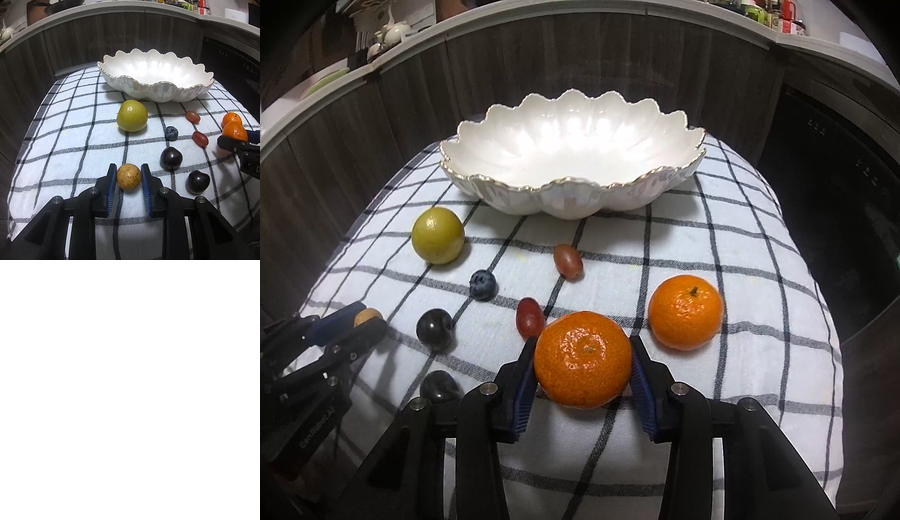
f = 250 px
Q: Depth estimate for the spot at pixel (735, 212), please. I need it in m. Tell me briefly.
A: Roughly 0.219 meters.
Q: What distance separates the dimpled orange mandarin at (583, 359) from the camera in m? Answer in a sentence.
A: The depth is 0.093 meters.
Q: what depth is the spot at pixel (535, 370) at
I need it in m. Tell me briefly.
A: Estimated at 0.097 meters.
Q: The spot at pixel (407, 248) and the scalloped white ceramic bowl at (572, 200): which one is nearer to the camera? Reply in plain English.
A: The scalloped white ceramic bowl at (572, 200), by the look of it.
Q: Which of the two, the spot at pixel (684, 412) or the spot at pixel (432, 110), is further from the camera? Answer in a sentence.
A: The more distant is the spot at pixel (432, 110).
